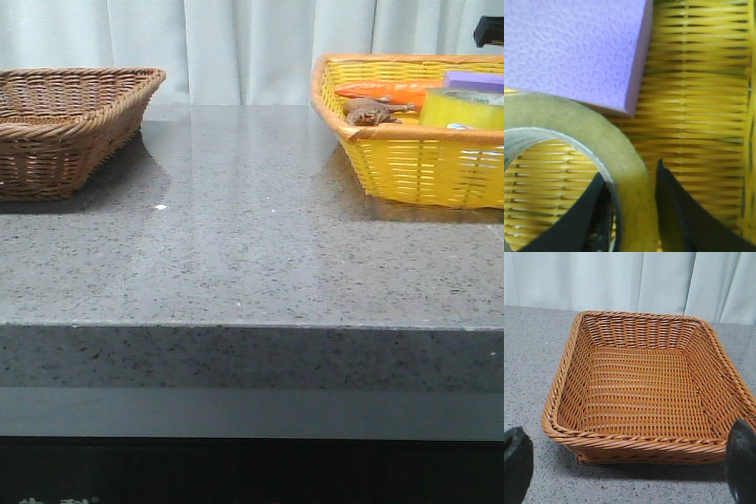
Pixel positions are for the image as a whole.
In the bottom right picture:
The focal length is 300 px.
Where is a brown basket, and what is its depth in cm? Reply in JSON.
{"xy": [648, 387], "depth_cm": 46.1}
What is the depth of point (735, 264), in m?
0.68
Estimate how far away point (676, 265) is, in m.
0.67
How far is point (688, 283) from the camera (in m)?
0.70
